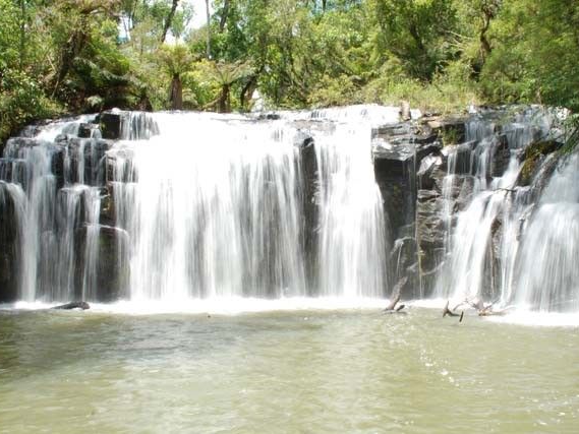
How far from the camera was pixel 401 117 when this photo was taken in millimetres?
21137

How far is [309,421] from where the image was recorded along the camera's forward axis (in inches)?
263

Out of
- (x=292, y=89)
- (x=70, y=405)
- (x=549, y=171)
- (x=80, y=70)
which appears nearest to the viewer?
(x=70, y=405)

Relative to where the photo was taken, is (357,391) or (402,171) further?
(402,171)

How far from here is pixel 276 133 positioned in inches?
748

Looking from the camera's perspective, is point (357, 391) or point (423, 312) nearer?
point (357, 391)

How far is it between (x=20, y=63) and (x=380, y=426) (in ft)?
60.7

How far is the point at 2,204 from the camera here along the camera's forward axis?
54.7ft

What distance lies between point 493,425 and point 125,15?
142 feet

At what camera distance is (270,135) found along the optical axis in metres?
19.0

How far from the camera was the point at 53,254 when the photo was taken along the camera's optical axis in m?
16.8

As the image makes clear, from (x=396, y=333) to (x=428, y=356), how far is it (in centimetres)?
180

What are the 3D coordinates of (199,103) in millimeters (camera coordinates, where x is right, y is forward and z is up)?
(-4659, 34424, 5933)

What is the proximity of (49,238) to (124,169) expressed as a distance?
261cm

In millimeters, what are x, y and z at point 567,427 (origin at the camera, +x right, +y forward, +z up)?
(2693, 6376, -2042)

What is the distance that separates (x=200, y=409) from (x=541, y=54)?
11.5 metres

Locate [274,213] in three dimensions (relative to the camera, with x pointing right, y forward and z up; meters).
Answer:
(-0.41, 17.99, 0.08)

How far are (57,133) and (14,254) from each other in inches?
156

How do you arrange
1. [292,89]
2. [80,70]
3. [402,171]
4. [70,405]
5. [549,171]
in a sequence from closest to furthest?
[70,405]
[549,171]
[402,171]
[80,70]
[292,89]

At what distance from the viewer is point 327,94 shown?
31.4 m

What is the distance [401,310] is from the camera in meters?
14.2

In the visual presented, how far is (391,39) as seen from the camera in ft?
101

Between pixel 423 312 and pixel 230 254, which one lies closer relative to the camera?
pixel 423 312
